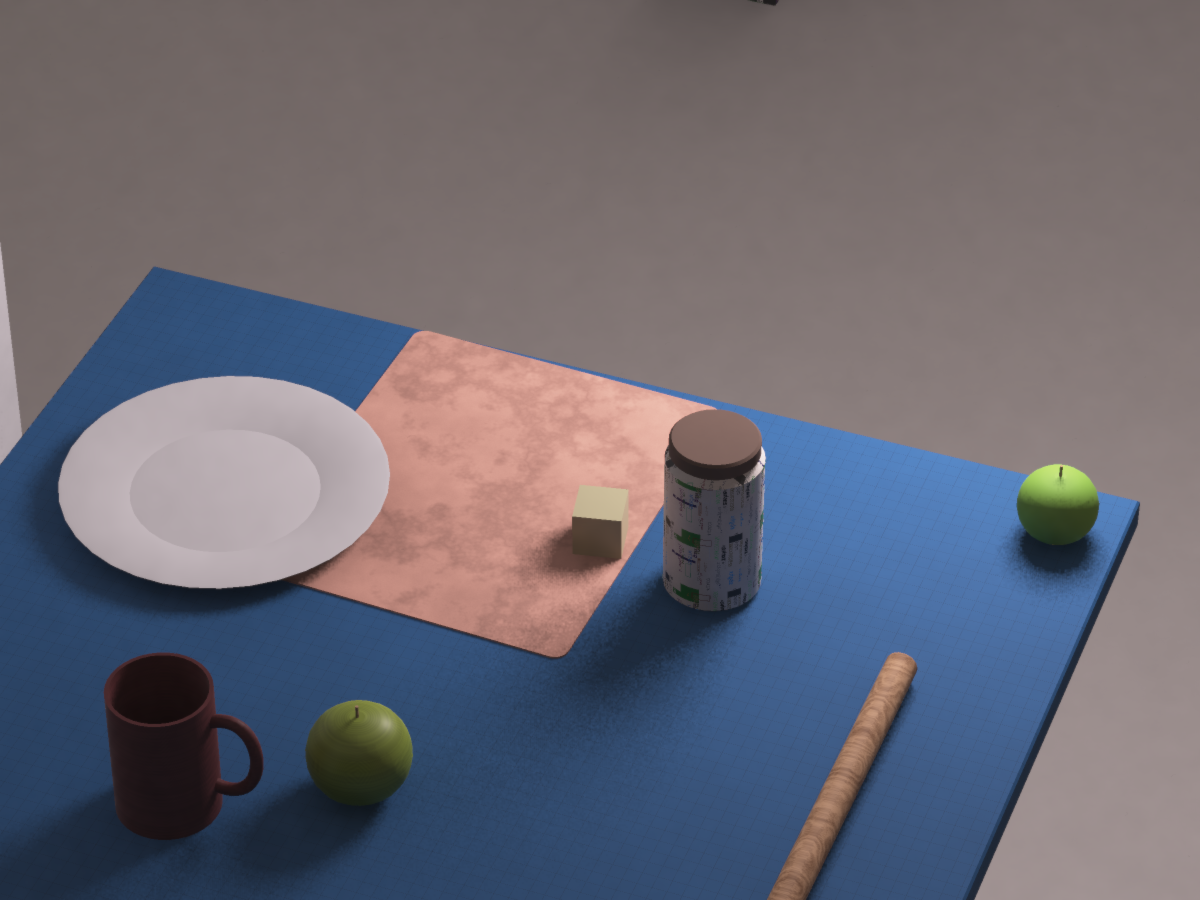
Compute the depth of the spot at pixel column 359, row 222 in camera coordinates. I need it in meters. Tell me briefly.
Roughly 4.92 metres from the viewpoint.
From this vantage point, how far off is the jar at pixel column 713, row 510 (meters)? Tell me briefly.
Depth: 3.11 metres.
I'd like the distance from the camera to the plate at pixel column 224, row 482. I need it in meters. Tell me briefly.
Roughly 3.30 metres from the viewpoint.
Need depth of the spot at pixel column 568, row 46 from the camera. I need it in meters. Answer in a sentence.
It's roughly 5.21 metres from the lens.
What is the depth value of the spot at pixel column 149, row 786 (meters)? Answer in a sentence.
The depth is 2.96 metres.
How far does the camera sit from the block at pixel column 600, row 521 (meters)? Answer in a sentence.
It's roughly 3.21 metres from the lens.
